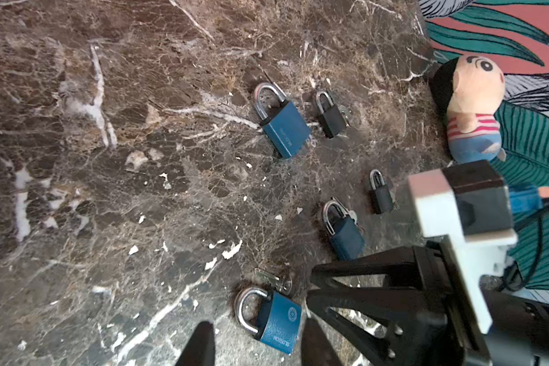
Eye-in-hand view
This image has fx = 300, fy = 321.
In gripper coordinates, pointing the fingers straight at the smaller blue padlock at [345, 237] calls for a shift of 9.9 cm right and 12.1 cm down.
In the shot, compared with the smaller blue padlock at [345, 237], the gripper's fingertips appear lower.
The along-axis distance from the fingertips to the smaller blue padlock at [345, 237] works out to 18.8 cm.
